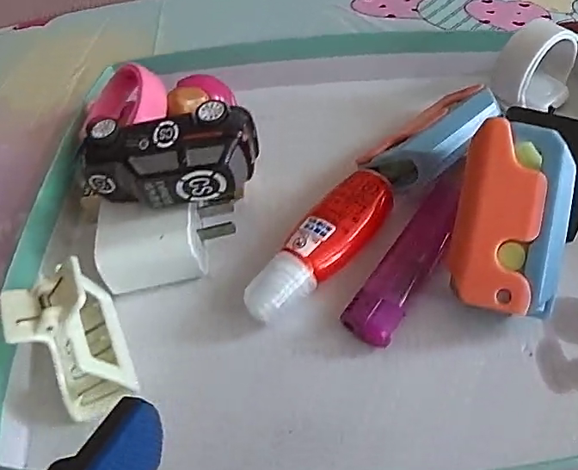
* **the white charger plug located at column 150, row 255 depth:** 8.1 in
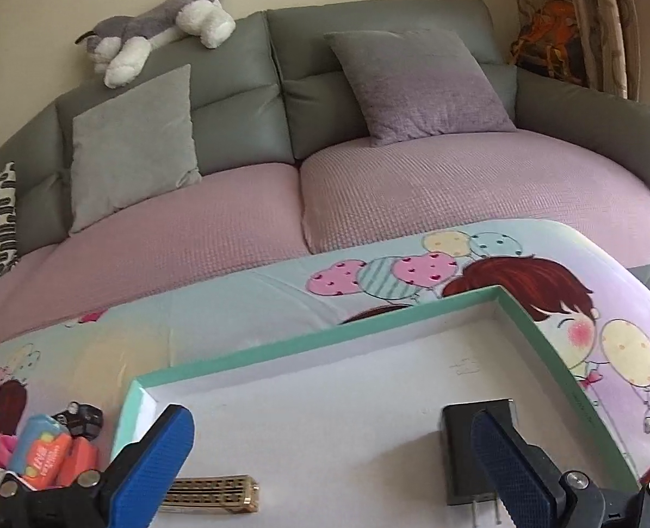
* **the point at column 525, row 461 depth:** 2.5 in
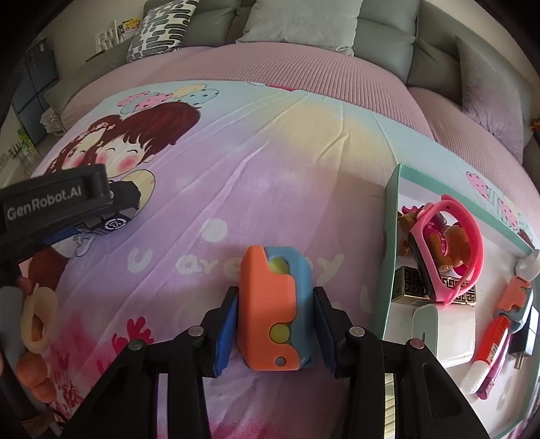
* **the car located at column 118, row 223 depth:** 4.9 in
